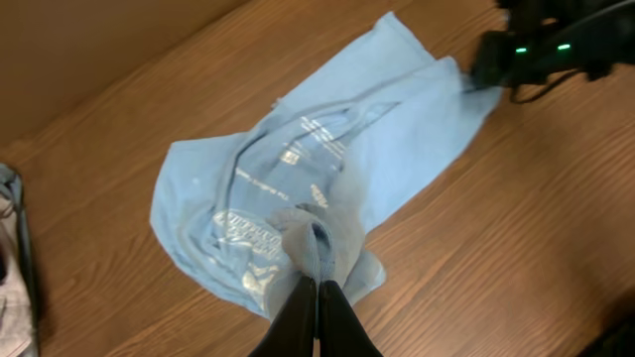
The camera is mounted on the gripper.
Please report the distance between the lens and the surface at 421,289. Use cm. Answer: 46.3
I want to know how far the surface at 617,218 is from the camera. Use cm. Answer: 47.8
Tell me how far into the scene the surface at 66,18 sits, measured from the camera. Use cm. Answer: 40.4
Need depth of the surface at 229,182 from the camera. Use cm. Answer: 49.8
What's the camera's distance to the surface at 444,302, in cm? Answer: 45.8
Is the surface at 310,306 nearer than 10 cm to the camera or not? Yes or no? Answer: yes
Camera distance of the surface at 278,81, in cm? Answer: 53.6
